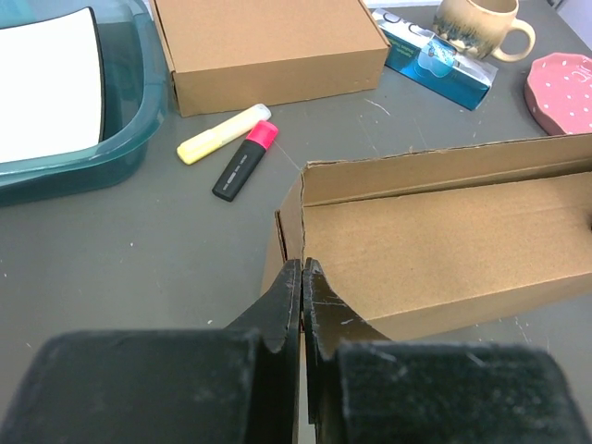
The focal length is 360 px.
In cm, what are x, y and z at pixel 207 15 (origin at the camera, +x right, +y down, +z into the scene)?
(-10.7, -23.9, 41.3)

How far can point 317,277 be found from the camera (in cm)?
12.1

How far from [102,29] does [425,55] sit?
401 mm

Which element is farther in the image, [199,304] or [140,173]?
[140,173]

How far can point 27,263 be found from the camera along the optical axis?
319 millimetres

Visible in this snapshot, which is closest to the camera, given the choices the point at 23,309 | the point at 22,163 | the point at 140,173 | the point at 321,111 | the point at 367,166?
the point at 367,166

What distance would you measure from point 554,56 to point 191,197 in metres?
0.57

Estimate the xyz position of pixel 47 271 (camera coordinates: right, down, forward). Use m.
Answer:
(-0.225, 0.043, 0.318)

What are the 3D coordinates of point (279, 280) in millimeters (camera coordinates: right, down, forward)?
(-7, 19, 118)

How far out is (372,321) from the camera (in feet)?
0.54

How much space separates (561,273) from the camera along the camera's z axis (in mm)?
181

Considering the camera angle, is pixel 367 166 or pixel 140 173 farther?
pixel 140 173

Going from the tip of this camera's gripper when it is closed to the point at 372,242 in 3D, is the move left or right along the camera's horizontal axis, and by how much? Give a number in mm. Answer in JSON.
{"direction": "right", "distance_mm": 34}

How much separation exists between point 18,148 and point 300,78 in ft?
0.96

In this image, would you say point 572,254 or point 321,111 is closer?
point 572,254

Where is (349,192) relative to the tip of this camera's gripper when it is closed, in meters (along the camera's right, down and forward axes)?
(0.023, -0.034, 0.029)

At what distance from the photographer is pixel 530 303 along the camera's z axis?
21.0cm

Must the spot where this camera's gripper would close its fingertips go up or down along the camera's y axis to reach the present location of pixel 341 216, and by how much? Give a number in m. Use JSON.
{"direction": "up", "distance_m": 0.022}

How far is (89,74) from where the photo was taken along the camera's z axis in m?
0.36

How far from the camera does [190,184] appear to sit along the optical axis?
1.245 feet

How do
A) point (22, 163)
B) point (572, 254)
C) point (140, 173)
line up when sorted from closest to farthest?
point (572, 254), point (22, 163), point (140, 173)

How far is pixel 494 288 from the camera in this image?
0.568ft

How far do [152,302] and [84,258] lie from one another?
7.6 cm

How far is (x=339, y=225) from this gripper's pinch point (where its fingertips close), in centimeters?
4.0

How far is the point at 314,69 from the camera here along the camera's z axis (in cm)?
42.3

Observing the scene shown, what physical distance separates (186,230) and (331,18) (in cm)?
31.5

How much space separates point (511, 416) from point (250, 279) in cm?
32.2
